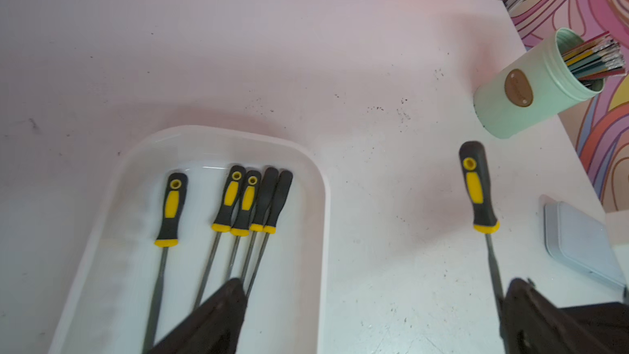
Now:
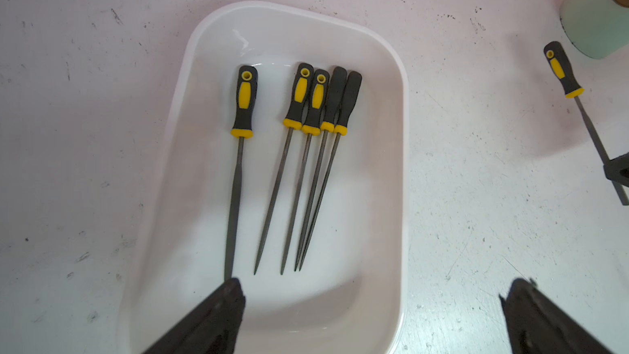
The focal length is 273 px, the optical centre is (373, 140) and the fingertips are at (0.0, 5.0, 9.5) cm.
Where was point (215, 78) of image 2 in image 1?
[141, 185]
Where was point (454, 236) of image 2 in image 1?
[377, 321]
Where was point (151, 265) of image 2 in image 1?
out of view
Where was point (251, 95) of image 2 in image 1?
[179, 203]
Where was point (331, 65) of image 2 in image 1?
[264, 165]
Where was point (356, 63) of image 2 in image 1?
[287, 165]
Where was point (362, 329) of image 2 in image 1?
out of view
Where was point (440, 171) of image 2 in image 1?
[366, 257]
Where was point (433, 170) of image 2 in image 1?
[359, 257]
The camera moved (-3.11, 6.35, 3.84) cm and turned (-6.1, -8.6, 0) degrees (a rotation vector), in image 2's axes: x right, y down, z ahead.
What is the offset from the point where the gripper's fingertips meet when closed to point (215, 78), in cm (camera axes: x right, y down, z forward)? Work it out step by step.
In image 1: (141, 185)
Lens distortion: small, but non-square pixels can throw off triangulation
Depth ≈ 23.2 cm
Right of the camera ≈ -13.5 cm
Down from the camera ≈ -5.0 cm
Offset = (right, down, depth) − fingertips = (-13.5, -5.0, 23.2) − (0.0, 5.0, 9.5) = (-13.5, -10.0, 13.7) cm
Is that point where the fingertips would close? no
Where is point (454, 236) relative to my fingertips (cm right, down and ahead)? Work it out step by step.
In image 1: (377, 321)
Lens distortion: small, but non-square pixels can throw off triangulation
Depth ≈ 27.9 cm
Right of the camera ≈ 8.3 cm
Down from the camera ≈ 9.2 cm
Offset = (right, down, depth) − fingertips = (8.3, 9.2, 27.9) − (0.0, 5.0, 9.5) = (8.3, 4.2, 18.4) cm
Is that point where the fingertips would close? no
